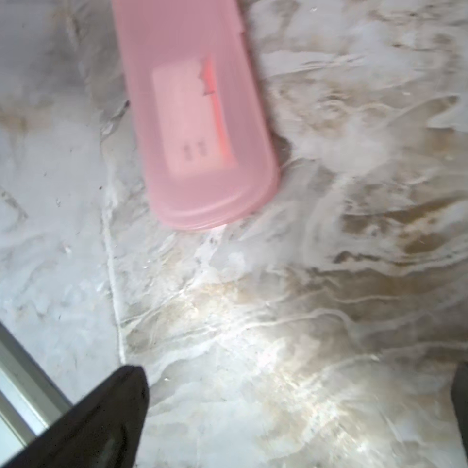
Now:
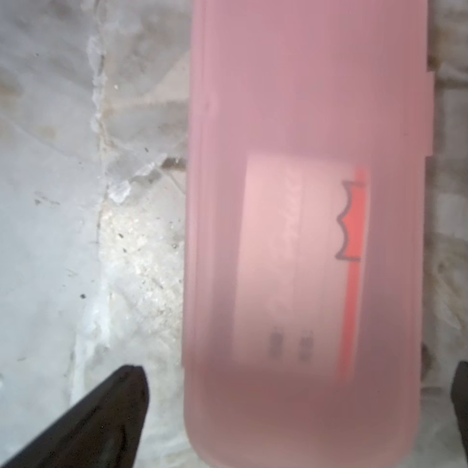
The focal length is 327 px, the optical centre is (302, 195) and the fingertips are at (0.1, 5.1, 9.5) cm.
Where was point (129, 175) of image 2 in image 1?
[110, 118]
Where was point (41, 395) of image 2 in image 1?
[90, 248]
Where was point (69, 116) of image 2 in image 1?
[77, 104]
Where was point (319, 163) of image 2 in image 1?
[185, 58]
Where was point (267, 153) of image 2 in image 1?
[160, 65]
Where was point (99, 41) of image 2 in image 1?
[83, 63]
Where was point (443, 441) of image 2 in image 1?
[313, 188]
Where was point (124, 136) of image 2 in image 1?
[104, 100]
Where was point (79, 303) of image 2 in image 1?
[99, 192]
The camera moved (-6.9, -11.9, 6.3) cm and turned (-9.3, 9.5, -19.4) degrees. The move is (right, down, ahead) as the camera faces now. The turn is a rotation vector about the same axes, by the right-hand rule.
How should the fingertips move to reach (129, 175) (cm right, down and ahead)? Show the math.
Same point in image 1: (110, 118)
Lens distortion: small
Corrected for the turn = (110, 118) rotated by (9.3, -9.5, 19.4) degrees = (66, -37)
Disparity in y = -37 - 175 = -212 px
Pixels from centre = -37 - 195 = -232 px
Depth = (focal length * move down - pixels from centre * move ahead) / disparity = (327 * (-11.9) - (-232) * 6.3) / (-212) = (-3891.3 - (-1461.6)) / (-212) = -2429.7 / (-212) = 11.5 cm
Right of the camera = (x - centre x) * depth / focal length = (129 - 302) * 11.5 / 327 = -6.1 cm
Down from the camera = (y - centre y) * depth / focal length = (175 - 195) * 11.5 / 327 = -0.7 cm
From the fingertips = (right, down, depth) - fingertips = (-6.1, -0.7, 11.5) - (0.1, 5.1, 9.5) = (-6.2, -5.8, 2.0) cm
Between the fingers? no
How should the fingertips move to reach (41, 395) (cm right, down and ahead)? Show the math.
Same point in image 1: (90, 248)
Lens distortion: small
Corrected for the turn = (90, 248) rotated by (9.3, -9.5, 19.4) degrees = (5, 105)
Disparity in y = 105 - 395 = -290 px
Pixels from centre = 105 - 195 = -90 px
Depth = (focal length * move down - pixels from centre * move ahead) / disparity = (327 * (-11.9) - (-90) * 6.3) / (-290) = (-3891.3 - (-567)) / (-290) = -3324.3 / (-290) = 11.5 cm
Right of the camera ~ -9.2 cm
Down from the camera ~ 6.6 cm
From the fingertips = (right, down, depth) - fingertips = (-9.2, 6.6, 11.5) - (0.1, 5.1, 9.5) = (-9.3, 1.5, 2.0) cm
Between the fingers? no
